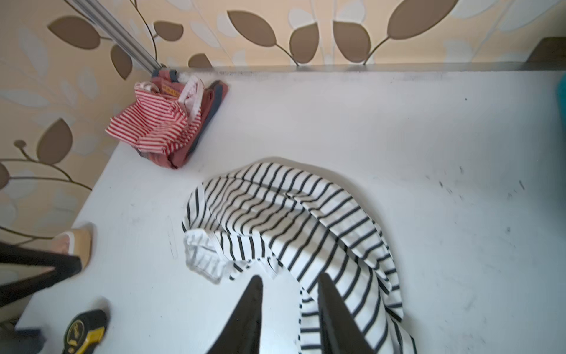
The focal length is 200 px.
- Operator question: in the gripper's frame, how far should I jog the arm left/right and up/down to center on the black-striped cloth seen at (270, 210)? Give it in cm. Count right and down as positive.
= [-3.1, 13.0]
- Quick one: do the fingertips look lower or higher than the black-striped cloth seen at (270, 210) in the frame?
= lower
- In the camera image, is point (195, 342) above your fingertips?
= no
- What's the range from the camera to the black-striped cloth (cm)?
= 36.3
